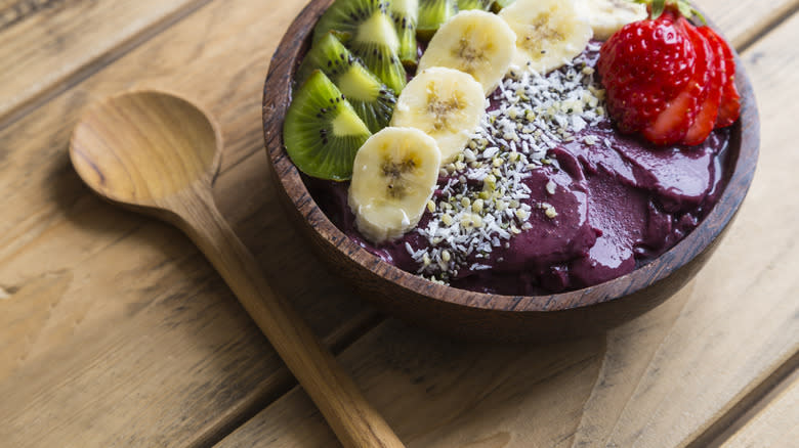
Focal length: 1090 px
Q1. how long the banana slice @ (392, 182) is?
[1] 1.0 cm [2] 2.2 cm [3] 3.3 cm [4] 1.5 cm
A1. [3] 3.3 cm

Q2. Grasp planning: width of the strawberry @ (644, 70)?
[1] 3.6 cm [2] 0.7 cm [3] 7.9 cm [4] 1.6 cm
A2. [1] 3.6 cm

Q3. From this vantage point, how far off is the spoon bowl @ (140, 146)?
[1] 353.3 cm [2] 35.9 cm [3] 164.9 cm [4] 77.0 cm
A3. [2] 35.9 cm

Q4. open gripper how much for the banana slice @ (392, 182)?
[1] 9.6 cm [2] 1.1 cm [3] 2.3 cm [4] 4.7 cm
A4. [3] 2.3 cm

